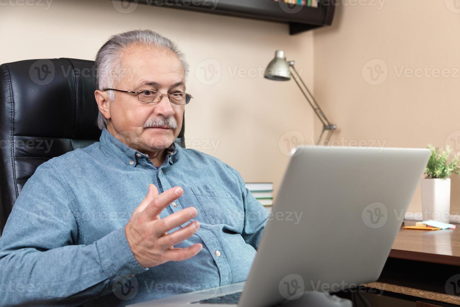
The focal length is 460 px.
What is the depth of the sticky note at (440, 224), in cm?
154.7
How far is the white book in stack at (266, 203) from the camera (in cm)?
203.3
